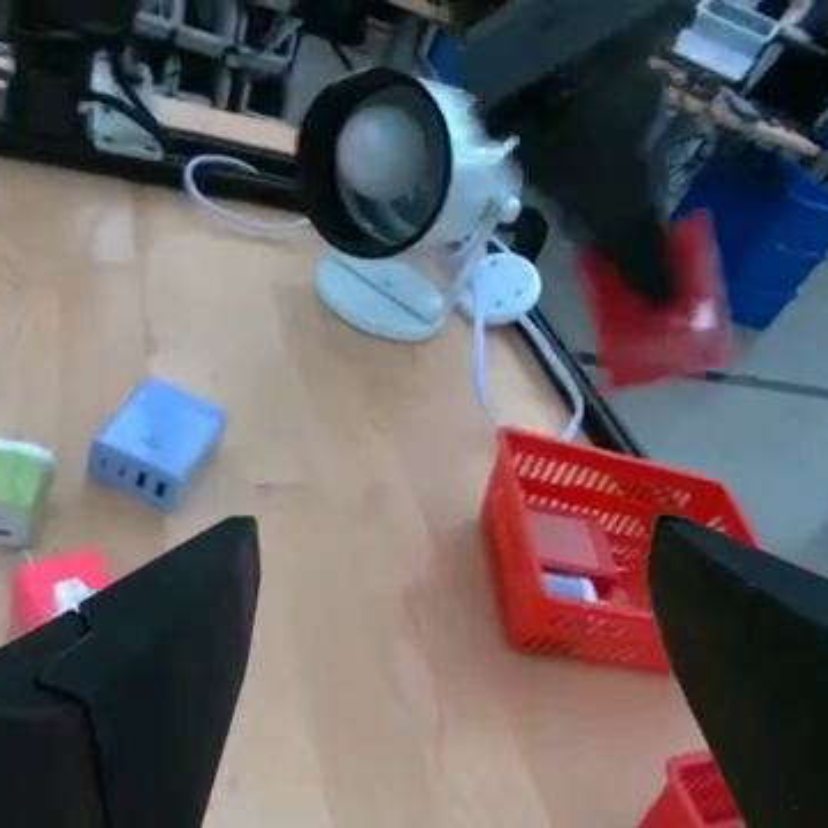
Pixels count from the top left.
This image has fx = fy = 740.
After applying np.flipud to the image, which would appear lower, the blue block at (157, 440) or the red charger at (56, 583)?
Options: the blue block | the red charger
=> the blue block
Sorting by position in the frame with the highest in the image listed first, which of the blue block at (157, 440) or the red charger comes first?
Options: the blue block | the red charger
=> the blue block
